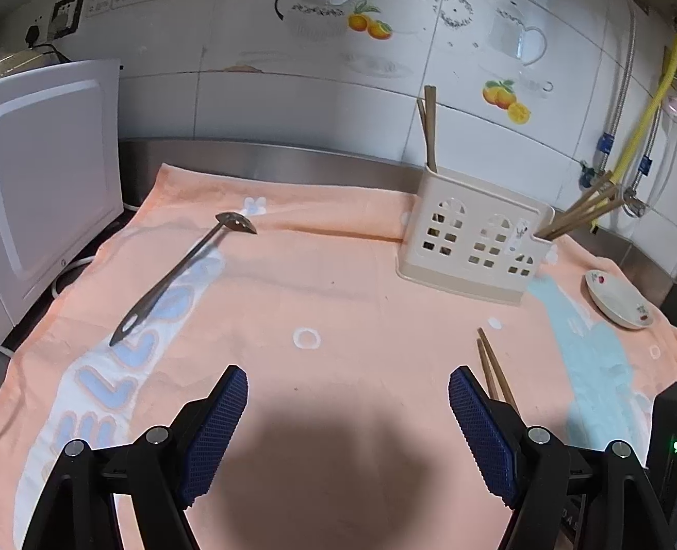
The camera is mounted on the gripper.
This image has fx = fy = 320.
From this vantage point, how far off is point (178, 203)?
The camera is 441 millimetres from point (178, 203).

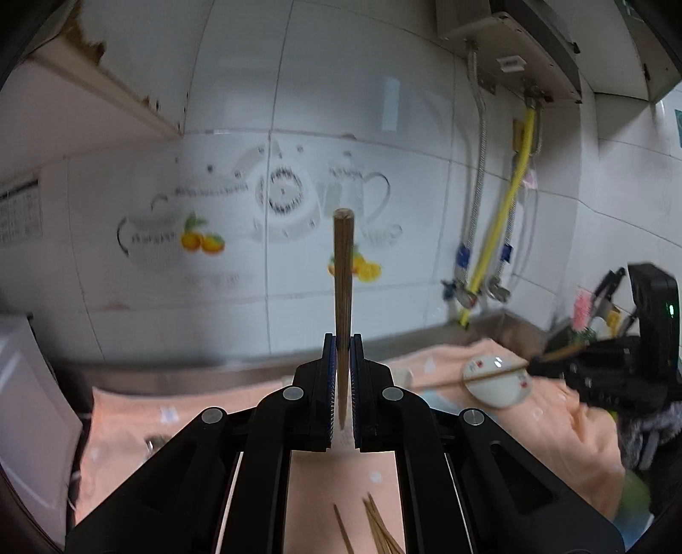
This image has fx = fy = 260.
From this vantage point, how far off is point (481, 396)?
The camera is 483 millimetres from point (481, 396).

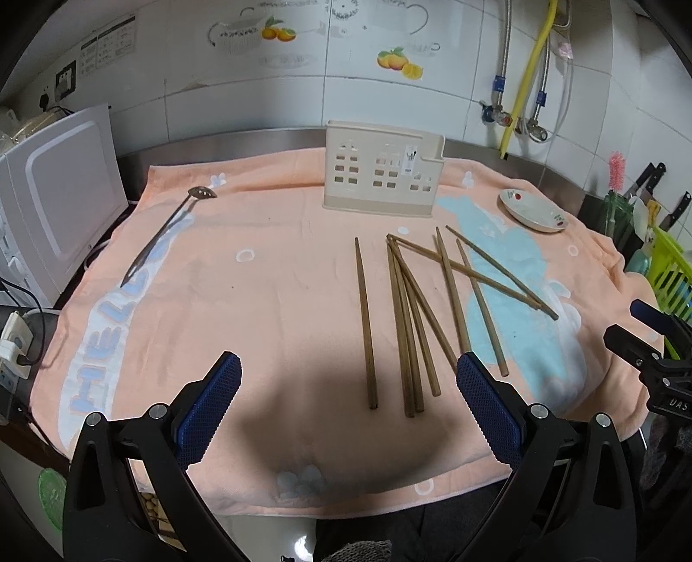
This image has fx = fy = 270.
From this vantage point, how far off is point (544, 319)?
The camera is 281 millimetres from point (544, 319).

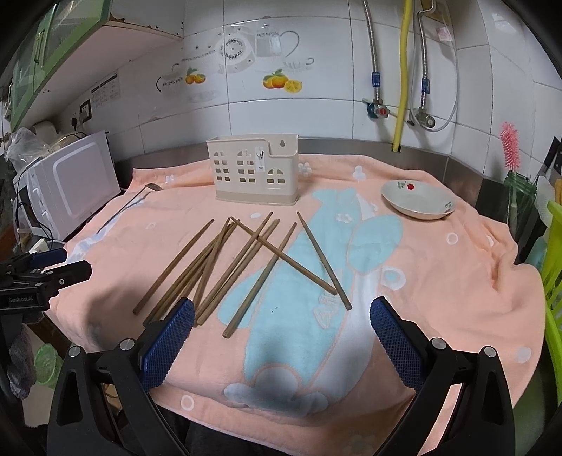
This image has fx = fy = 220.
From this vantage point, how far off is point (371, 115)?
The camera is 459 millimetres from point (371, 115).

